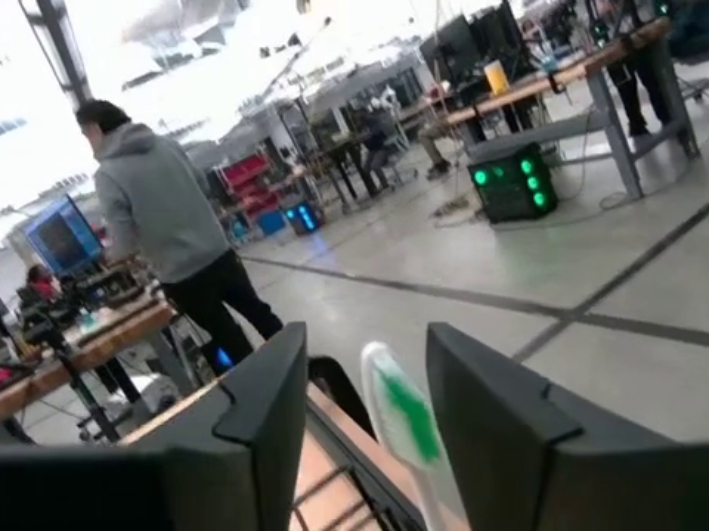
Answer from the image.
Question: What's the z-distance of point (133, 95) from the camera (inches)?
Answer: 203.3 inches.

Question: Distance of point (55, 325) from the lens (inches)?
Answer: 61.2 inches.

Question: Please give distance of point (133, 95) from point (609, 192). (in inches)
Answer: 188.7 inches.

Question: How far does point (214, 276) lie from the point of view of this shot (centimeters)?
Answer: 202.8 centimeters.

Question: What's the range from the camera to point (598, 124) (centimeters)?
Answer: 273.3 centimeters.

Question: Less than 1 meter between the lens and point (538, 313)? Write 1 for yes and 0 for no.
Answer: 0

